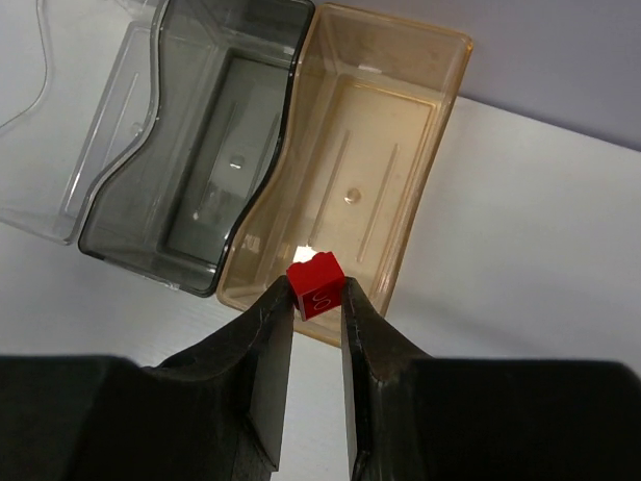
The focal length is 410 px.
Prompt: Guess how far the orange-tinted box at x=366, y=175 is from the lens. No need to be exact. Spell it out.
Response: twenty-six centimetres

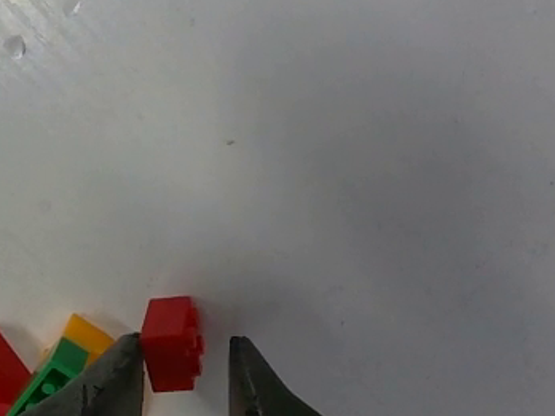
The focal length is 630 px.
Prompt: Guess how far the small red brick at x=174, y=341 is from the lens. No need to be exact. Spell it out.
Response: thirteen centimetres

